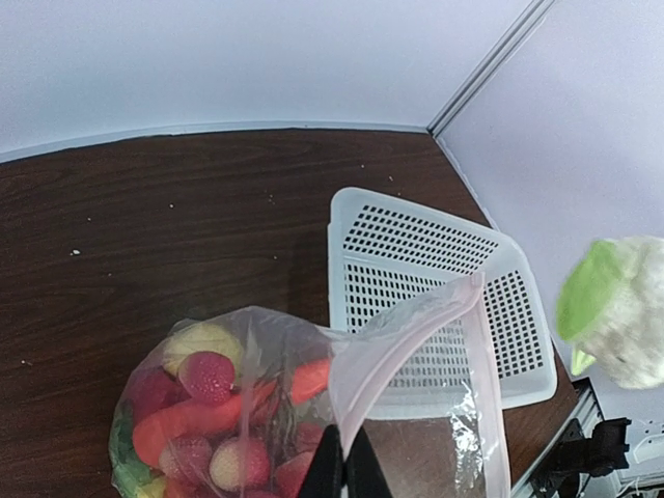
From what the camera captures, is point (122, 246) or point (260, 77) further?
point (260, 77)

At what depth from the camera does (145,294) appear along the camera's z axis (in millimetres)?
349

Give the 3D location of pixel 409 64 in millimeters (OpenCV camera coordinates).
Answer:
(131, -375, 594)

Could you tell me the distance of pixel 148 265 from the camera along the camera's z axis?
0.37m

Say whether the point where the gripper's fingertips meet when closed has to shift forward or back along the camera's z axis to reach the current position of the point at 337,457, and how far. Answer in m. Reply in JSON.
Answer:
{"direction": "back", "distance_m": 0.019}

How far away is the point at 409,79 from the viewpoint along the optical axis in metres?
0.63

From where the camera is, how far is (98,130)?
0.41 m

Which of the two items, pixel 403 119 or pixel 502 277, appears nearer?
pixel 502 277

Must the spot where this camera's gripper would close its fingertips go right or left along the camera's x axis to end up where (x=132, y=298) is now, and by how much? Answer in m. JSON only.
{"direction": "left", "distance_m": 0.234}

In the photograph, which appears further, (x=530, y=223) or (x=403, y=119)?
(x=403, y=119)

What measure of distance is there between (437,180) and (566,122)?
0.31m

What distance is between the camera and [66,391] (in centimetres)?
26.1

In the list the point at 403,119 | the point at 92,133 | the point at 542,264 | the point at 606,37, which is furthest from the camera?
the point at 403,119

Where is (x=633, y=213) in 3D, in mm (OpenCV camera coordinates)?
(551, -87, 495)

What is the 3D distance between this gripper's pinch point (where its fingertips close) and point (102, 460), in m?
0.32

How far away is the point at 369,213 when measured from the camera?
17.28 inches

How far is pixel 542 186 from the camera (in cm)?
64.5

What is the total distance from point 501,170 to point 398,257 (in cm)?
40.0

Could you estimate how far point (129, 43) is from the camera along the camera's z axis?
0.33 meters

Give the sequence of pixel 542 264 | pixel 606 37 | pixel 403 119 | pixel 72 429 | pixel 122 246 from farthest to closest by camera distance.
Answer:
1. pixel 403 119
2. pixel 542 264
3. pixel 606 37
4. pixel 122 246
5. pixel 72 429

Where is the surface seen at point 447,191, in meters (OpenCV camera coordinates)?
(0.221, -0.141, 0.694)

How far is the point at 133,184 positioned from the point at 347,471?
45.7cm

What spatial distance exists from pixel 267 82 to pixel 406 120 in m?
0.38

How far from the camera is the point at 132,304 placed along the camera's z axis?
1.105 feet

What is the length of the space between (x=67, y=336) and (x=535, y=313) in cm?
61.5

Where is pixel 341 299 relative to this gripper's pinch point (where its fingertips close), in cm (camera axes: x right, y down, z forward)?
(0.0, -1.4, 24.4)

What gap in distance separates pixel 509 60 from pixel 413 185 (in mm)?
379
